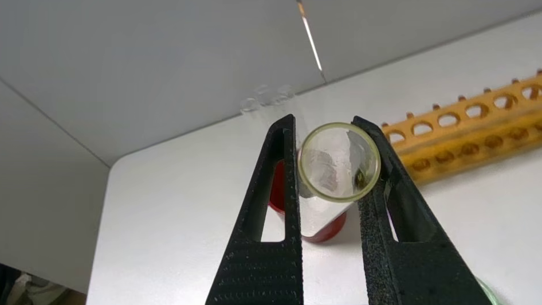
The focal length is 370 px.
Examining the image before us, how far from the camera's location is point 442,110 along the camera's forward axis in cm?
38.0

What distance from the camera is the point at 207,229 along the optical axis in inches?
20.00

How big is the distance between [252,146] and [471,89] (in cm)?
32.0

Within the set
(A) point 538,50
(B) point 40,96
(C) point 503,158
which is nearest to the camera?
(C) point 503,158

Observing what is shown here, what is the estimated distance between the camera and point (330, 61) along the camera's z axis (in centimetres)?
55.0

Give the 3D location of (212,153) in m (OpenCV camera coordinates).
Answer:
(-0.091, 0.001, 0.588)

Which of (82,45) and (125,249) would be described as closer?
(82,45)

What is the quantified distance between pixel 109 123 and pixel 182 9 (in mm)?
239

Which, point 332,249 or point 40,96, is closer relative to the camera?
point 332,249

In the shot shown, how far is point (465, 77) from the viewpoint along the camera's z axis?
1.640ft

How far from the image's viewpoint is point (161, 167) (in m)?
0.610

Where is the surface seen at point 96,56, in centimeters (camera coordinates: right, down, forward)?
(-23.2, -12.9, 50.1)

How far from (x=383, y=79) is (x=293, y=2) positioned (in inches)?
7.19

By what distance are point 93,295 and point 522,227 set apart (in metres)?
0.530

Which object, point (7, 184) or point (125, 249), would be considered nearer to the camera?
point (125, 249)

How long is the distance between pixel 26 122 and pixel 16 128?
0.067 feet

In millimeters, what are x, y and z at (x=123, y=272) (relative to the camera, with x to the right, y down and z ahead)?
(-199, 161, 516)

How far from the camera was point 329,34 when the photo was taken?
513mm

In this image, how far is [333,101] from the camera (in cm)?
56.1

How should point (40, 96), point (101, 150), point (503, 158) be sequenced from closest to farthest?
point (503, 158) < point (40, 96) < point (101, 150)

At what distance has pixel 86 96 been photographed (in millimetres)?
551

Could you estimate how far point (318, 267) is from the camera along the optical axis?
1.389ft

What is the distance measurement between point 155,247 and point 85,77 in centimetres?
25.7
